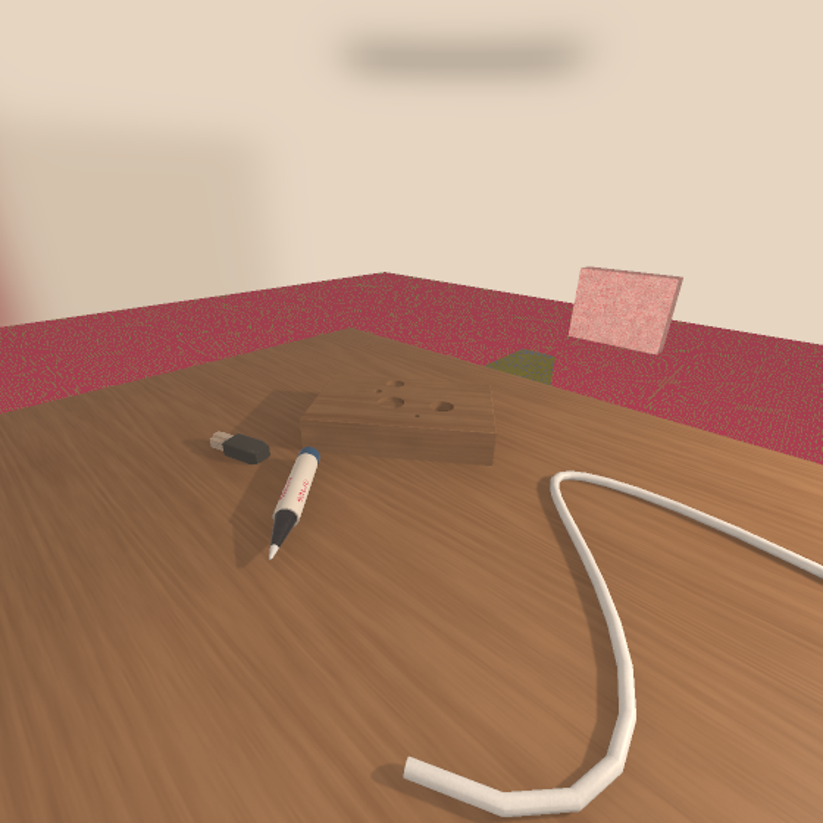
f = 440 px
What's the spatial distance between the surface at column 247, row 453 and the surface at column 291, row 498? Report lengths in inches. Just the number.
2.7
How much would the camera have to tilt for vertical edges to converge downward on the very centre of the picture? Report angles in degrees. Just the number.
64
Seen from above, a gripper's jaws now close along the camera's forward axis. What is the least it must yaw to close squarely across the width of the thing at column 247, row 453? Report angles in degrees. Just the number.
27
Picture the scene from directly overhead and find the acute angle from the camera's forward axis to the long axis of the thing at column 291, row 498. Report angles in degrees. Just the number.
1
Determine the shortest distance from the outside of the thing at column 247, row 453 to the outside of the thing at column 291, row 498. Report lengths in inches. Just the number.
0.9
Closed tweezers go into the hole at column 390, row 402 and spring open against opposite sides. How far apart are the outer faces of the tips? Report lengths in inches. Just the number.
0.8
